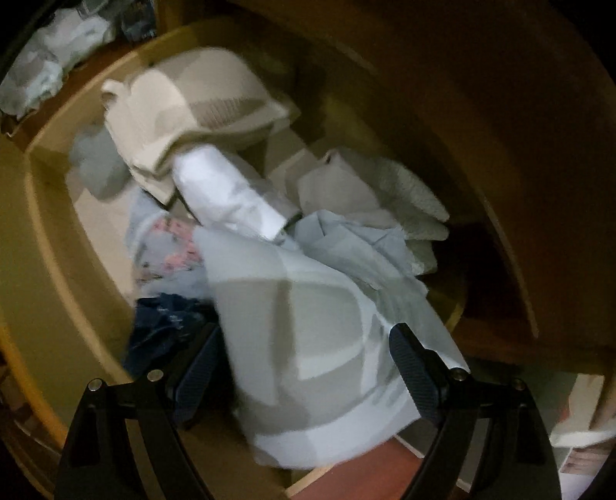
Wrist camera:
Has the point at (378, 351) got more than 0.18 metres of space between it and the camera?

No

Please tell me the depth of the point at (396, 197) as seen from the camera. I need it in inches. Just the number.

6.6

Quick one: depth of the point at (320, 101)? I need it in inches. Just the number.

8.0

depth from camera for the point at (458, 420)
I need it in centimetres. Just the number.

4.5

